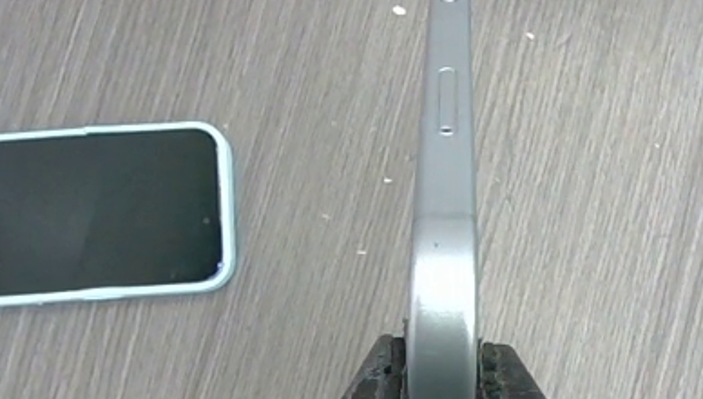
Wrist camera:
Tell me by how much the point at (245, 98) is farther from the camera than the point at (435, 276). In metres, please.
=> 0.286 m
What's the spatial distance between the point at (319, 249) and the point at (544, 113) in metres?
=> 0.121 m
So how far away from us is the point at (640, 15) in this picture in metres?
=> 0.361 m
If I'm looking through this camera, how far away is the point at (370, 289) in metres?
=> 0.353 m
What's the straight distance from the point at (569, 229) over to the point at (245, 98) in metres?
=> 0.160 m
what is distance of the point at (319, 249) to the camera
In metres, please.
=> 0.359 m
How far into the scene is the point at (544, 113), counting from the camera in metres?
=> 0.358 m
